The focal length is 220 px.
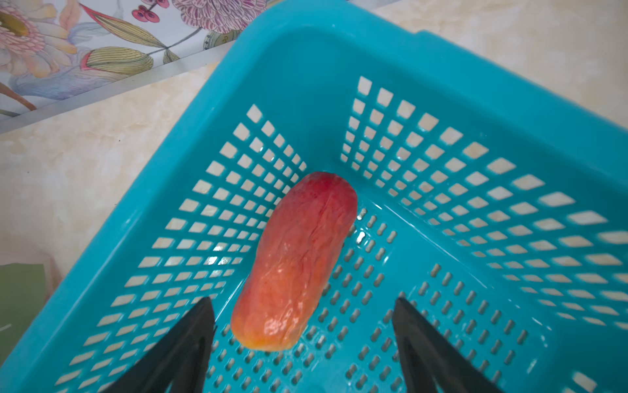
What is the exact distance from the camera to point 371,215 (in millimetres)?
168

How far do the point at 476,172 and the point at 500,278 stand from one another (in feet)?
0.302

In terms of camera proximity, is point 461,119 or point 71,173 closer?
point 461,119

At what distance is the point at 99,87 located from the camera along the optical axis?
0.264 m

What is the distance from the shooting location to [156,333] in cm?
13.9

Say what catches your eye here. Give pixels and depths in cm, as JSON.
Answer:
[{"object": "red mango", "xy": [296, 262], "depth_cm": 12.9}]

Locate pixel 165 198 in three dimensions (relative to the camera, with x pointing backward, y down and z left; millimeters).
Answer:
(-91, 4, 58)

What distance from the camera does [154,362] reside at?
63 mm

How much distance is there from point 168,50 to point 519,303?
37.6 centimetres

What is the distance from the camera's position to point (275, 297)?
12.9cm

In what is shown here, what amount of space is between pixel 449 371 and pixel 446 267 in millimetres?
111

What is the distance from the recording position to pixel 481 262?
0.478 ft

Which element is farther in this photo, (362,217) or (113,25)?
(113,25)

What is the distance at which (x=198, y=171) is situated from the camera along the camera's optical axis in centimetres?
9.7

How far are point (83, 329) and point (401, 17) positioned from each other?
283 millimetres

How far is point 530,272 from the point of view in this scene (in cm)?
12.2

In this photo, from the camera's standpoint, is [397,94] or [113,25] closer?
[397,94]

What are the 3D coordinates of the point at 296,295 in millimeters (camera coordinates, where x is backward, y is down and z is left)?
(-128, 58, 6)
